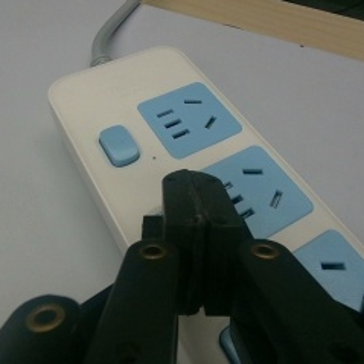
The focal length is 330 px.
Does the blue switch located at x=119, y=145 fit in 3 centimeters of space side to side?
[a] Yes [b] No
a
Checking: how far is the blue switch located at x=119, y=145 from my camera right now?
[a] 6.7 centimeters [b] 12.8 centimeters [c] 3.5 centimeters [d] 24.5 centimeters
b
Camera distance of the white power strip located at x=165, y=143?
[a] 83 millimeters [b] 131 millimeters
b
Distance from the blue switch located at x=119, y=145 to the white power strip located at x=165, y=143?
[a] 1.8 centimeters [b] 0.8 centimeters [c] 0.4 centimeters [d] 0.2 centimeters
a
